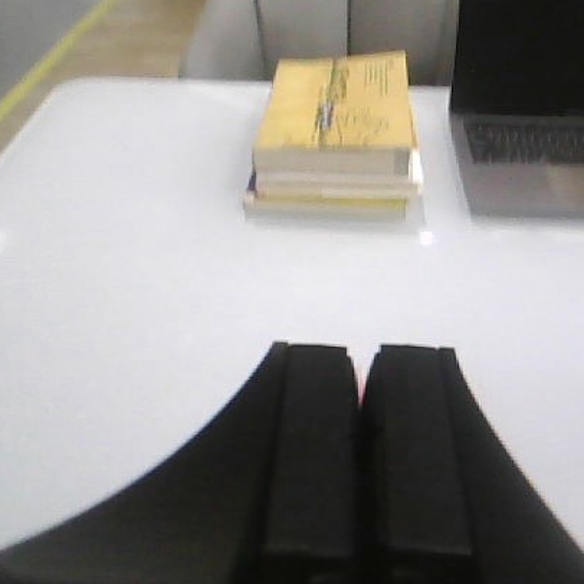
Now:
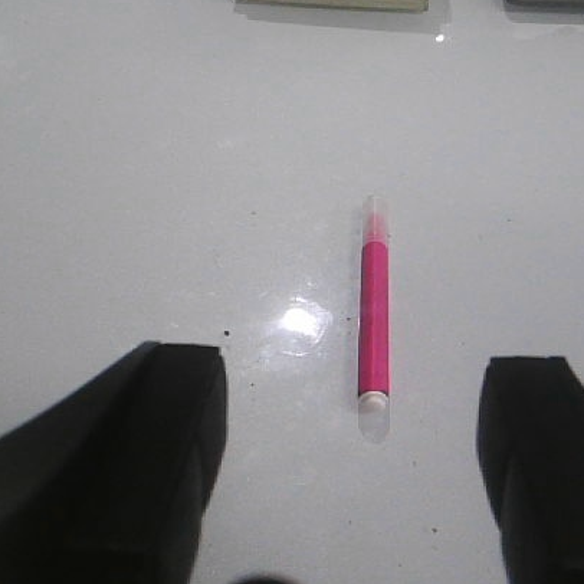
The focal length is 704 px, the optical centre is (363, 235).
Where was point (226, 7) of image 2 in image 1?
[238, 219]
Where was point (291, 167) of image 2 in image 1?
hidden
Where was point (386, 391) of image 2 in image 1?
hidden
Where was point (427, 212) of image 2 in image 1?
hidden
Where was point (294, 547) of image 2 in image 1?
out of view
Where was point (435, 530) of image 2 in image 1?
out of view
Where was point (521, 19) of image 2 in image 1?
[485, 225]
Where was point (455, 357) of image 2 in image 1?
hidden
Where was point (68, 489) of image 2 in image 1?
on the gripper
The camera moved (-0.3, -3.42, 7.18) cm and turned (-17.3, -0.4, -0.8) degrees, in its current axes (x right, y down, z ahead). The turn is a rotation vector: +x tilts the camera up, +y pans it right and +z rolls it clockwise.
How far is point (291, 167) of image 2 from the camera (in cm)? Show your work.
Match in image 1: hidden, so can't triangulate
Depth ≈ 45.4 cm
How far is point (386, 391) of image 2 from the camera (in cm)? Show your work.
Match in image 1: hidden, so can't triangulate
Depth ≈ 34.5 cm
